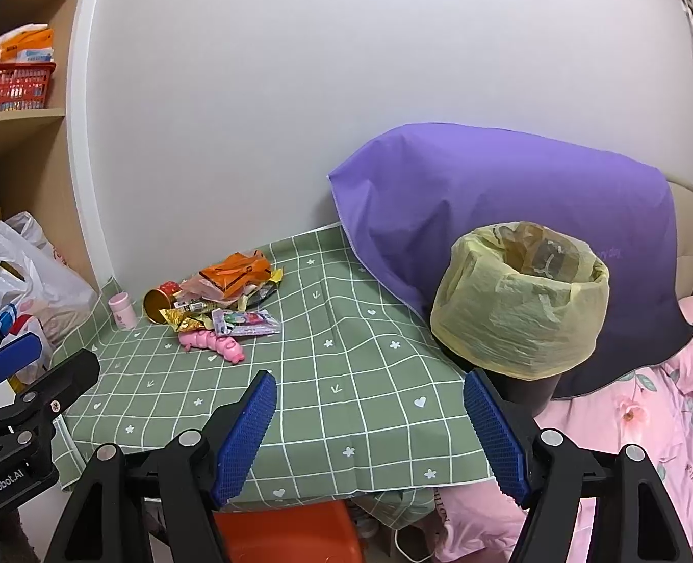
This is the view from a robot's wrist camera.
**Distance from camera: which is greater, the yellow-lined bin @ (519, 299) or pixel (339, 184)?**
The more distant is pixel (339, 184).

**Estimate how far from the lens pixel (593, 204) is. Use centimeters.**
The camera is 55.6 centimeters from pixel (593, 204).

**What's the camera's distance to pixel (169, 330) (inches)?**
The depth is 21.2 inches.

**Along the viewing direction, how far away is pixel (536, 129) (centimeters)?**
Pixel (536, 129) sits about 61.0 centimeters away.

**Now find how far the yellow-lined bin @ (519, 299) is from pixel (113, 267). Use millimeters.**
About 807 millimeters, straight-line.

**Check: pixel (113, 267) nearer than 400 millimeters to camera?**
No

